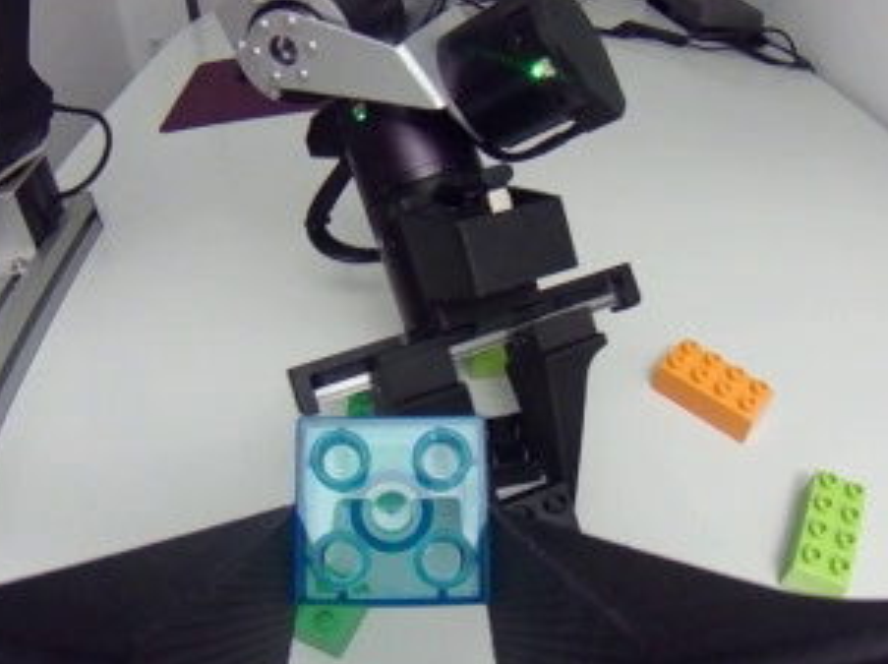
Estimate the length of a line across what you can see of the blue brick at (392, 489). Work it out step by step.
True size ~ 3.1 cm
Opposite edges: (392, 417), (392, 606)
Apparent size = 606 - 417 = 189 px
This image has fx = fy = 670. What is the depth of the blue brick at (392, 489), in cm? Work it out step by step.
Distance from the camera = focal length * true size / apparent size = 670 * 3.1 / 189 = 11.0 cm
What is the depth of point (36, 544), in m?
0.312
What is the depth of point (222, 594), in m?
0.063
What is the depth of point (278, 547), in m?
0.090
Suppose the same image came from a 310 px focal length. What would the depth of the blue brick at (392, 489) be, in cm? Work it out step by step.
Distance from the camera = focal length * true size / apparent size = 310 * 3.1 / 189 = 5.1 cm
